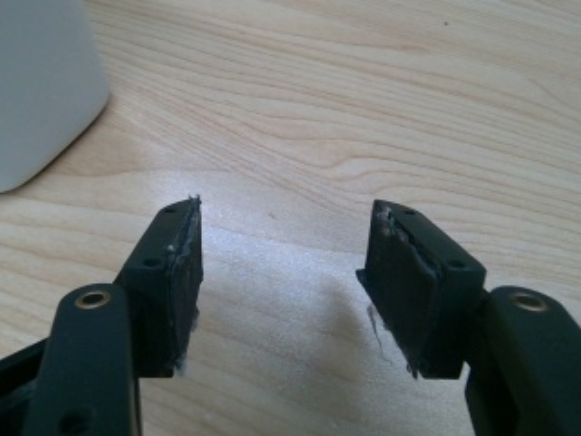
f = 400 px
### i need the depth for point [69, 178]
Its depth is about 13.1 cm.

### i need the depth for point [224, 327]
Its depth is about 11.4 cm.

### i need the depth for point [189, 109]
Its depth is about 15.1 cm.

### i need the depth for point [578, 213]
Its depth is about 14.6 cm.

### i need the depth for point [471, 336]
Its depth is about 7.6 cm.

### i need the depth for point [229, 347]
Its depth is about 11.1 cm.

